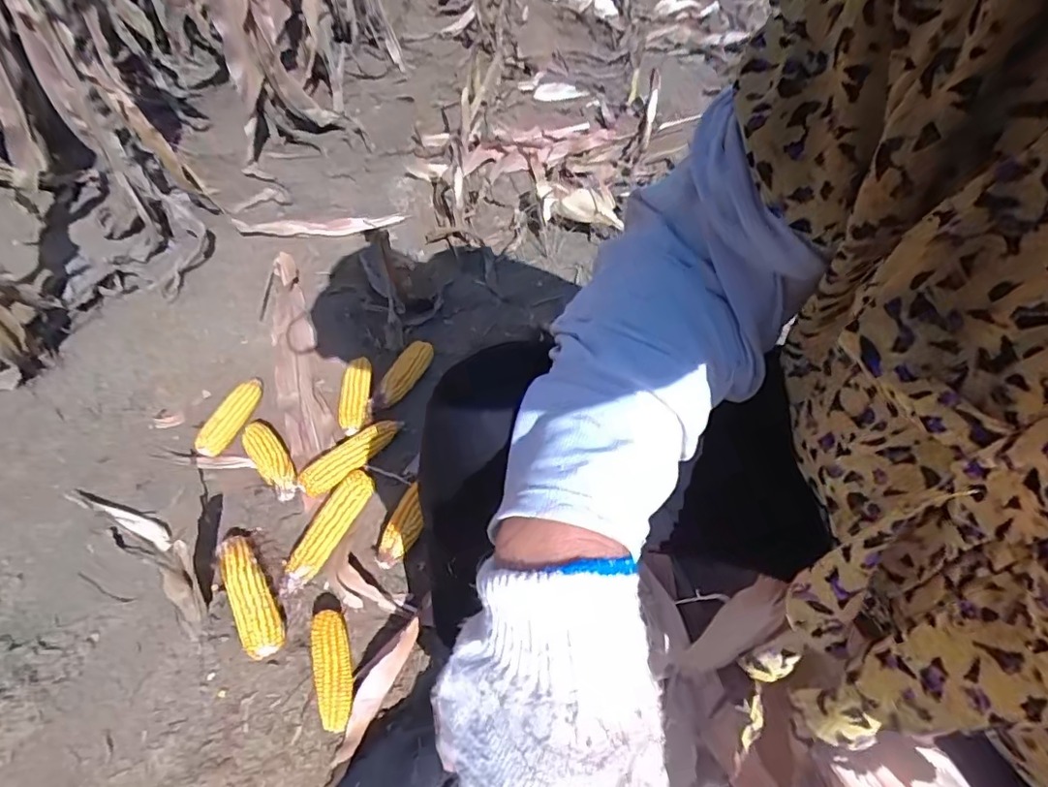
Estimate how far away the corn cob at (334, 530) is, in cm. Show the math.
Opposite edges: (366, 473), (284, 591)
Physical span ≈ 19.9 cm
Apparent span = √((366 − 284)² + (591 − 473)²) = 144 px
Focal length ≈ 570 px
Distance from the camera = focal length × physical span / apparent span = 570 × 19.9 / 144 = 78.8 cm
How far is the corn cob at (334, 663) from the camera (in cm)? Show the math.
Opposite edges: (326, 608), (339, 733)
Physical span ≈ 14.7 cm
Apparent span = √((339 − 326)² + (733 − 608)²) = 126 px
Distance from the camera = focal length × physical span / apparent span = 570 × 14.7 / 126 = 66.5 cm
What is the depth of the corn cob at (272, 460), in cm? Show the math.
Opposite edges: (249, 422), (293, 497)
Physical span ≈ 12.9 cm
Apparent span = √((293 − 249)² + (497 − 422)²) = 87 px
Distance from the camera = focal length × physical span / apparent span = 570 × 12.9 / 87 = 84.5 cm
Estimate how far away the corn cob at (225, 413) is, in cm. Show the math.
Opposite edges: (259, 380), (199, 455)
Physical span ≈ 15.2 cm
Apparent span = √((259 − 199)² + (455 − 380)²) = 96 px
Distance from the camera = focal length × physical span / apparent span = 570 × 15.2 / 96 = 90.2 cm
